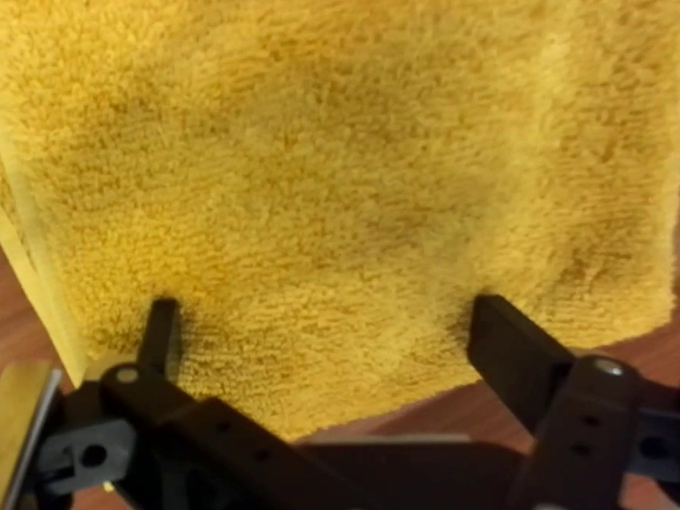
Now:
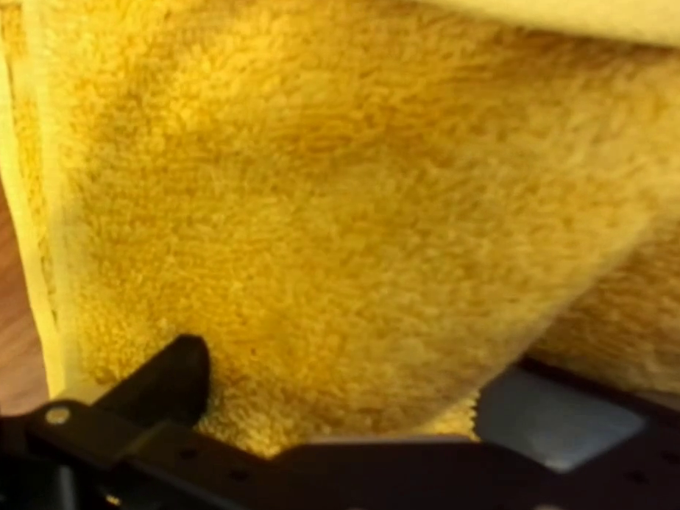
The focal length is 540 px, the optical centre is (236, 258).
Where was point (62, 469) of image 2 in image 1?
on the gripper
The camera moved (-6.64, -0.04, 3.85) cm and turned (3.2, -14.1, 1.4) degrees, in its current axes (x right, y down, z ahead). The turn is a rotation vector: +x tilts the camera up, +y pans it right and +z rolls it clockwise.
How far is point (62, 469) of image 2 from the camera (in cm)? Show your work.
In image 1: it moves with the camera, so can't triangulate
Depth by eye ≈ 9.0 cm
